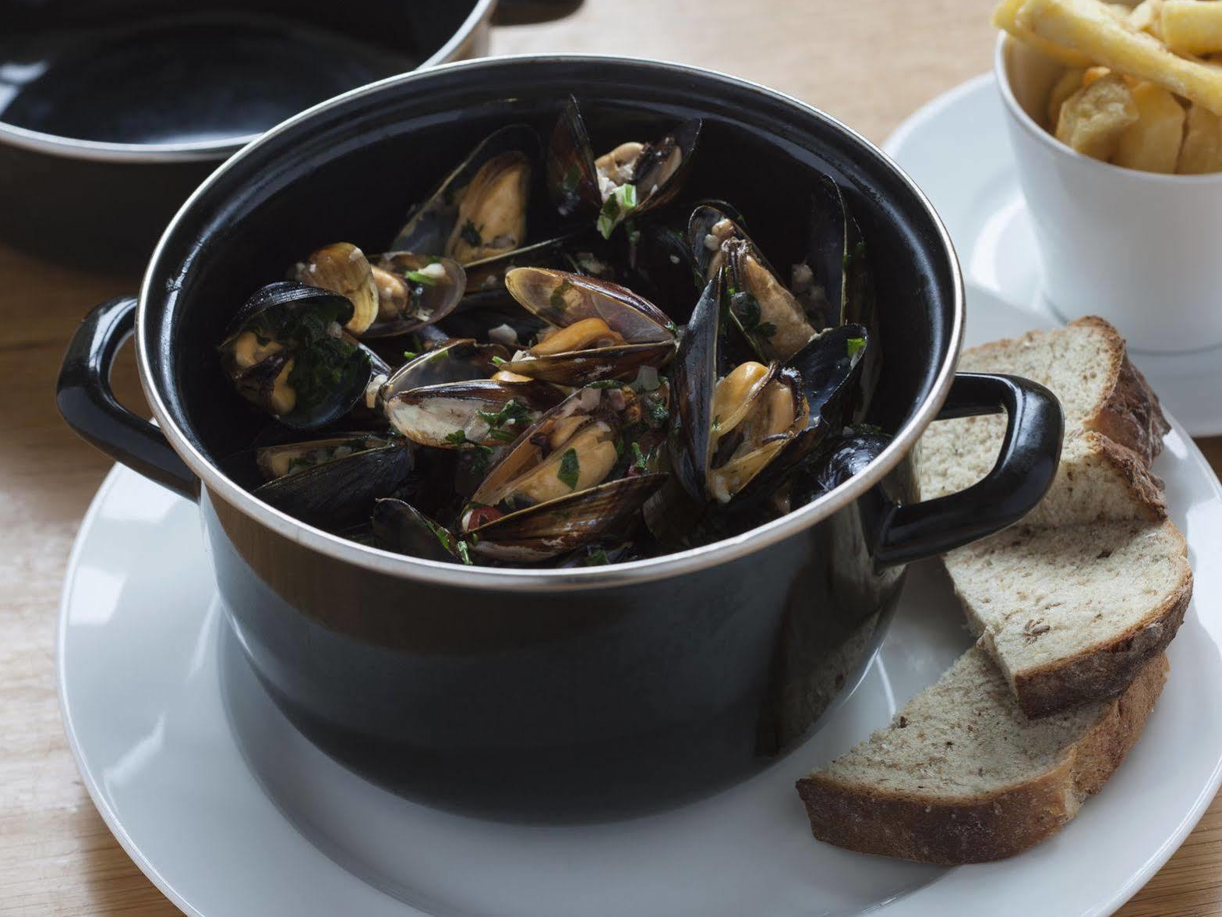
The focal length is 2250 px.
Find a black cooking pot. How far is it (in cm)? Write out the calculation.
Position in the image: (549, 633)
Edge pixels: (66, 368), (1017, 516)
Apparent span = √((1017 − 66)² + (516 − 368)²) = 962 px
Real span ≈ 20.7 cm
Depth = focal length × real span ÷ apparent span = 2250 × 20.7 ÷ 962 = 48.4 cm
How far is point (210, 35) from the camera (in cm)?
76.1
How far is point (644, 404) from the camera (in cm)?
51.4
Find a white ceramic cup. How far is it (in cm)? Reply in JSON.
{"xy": [1163, 218], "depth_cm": 63.0}
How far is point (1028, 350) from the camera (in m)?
0.619
